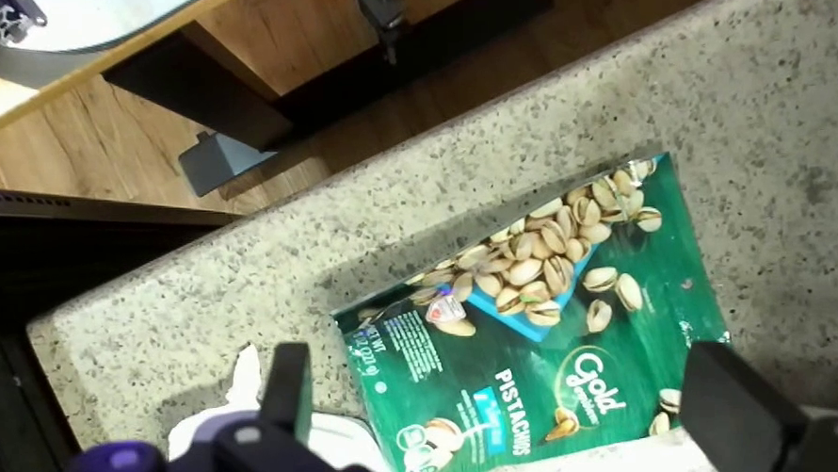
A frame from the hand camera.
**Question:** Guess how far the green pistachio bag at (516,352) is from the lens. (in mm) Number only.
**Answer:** 348

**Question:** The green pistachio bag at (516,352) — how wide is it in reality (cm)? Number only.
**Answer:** 12.5

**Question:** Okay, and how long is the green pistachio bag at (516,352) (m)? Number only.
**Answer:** 0.196

